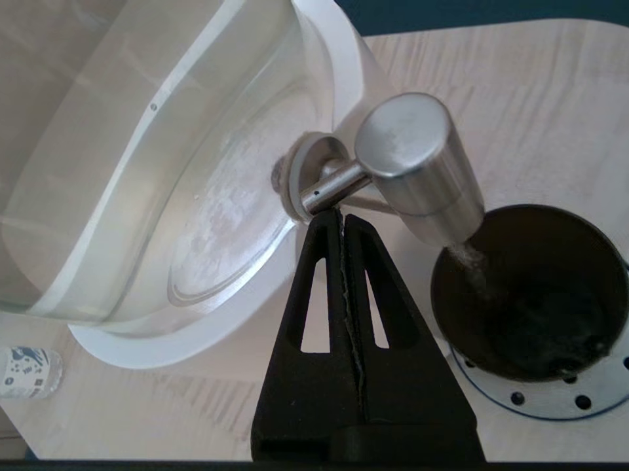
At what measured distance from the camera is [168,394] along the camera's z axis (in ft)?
1.611

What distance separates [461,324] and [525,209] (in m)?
0.063

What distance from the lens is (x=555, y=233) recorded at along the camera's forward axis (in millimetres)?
199

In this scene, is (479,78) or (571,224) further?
(479,78)

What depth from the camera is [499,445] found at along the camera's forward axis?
12.11 inches

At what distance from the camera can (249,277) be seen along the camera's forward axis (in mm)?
163

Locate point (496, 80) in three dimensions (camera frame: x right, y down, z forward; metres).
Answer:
(0.170, -0.145, 0.407)

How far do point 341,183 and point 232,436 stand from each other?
15.21 inches

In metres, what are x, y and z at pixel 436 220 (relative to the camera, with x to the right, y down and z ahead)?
(0.034, -0.004, 0.121)

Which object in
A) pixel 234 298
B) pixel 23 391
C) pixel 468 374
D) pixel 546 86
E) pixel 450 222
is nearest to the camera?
pixel 450 222

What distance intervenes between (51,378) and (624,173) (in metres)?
0.718

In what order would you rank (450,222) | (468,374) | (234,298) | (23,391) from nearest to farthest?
(450,222)
(234,298)
(468,374)
(23,391)

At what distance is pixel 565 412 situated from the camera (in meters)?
0.256

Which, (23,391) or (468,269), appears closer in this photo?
(468,269)

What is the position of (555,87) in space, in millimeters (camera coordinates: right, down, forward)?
(208, -128, 377)

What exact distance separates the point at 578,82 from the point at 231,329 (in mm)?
369

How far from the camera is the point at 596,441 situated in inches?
11.13

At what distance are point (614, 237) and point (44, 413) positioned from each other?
0.728 meters

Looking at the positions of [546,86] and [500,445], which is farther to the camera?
[546,86]

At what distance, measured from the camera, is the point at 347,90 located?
0.557 feet

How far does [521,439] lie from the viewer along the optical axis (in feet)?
0.992

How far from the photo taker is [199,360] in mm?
168

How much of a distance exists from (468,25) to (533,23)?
65mm
